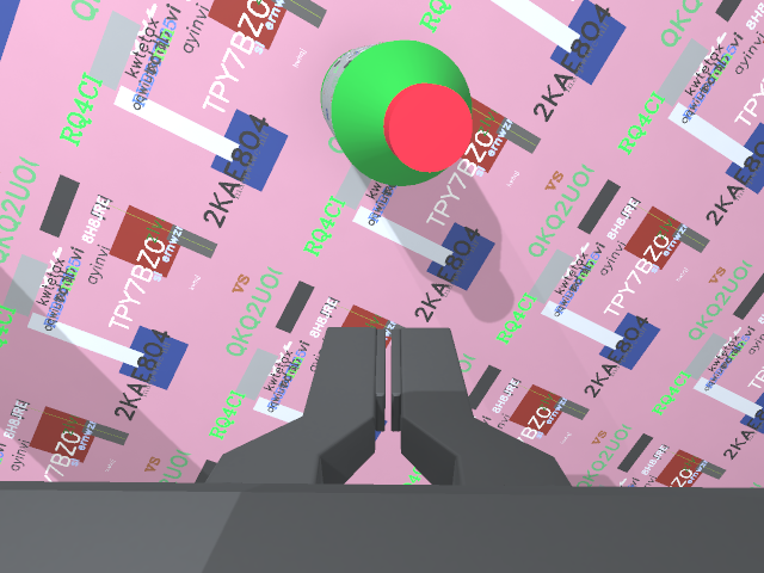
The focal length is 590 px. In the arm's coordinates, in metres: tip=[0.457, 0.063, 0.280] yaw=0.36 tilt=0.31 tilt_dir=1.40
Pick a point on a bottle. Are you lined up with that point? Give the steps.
Bottle: pixel (412, 117)
Where the gripper would land: (320, 148)
Offset right in the image ≈ 0.024 m
Offset up in the image ≈ 0.034 m
Image right, in the arm's axes = (cos(yaw), sin(yaw)) = (cos(0.36), sin(0.36)) = (0.936, 0.352)
Image up, in the arm's axes = (-sin(yaw), cos(yaw)) = (-0.352, 0.936)
Move = offset right × image right + offset up × image up = 0.024 × (0.936, 0.352) + 0.034 × (-0.352, 0.936) = (0.010, 0.040) m
Goal = tip + move = (0.457, 0.063) + (0.010, 0.040) = (0.467, 0.103) m
Length of the move = √(0.010² + 0.040²) = 0.041 m
Lined up (within 0.02 m)? 0.041 ≥ 0.02, so no
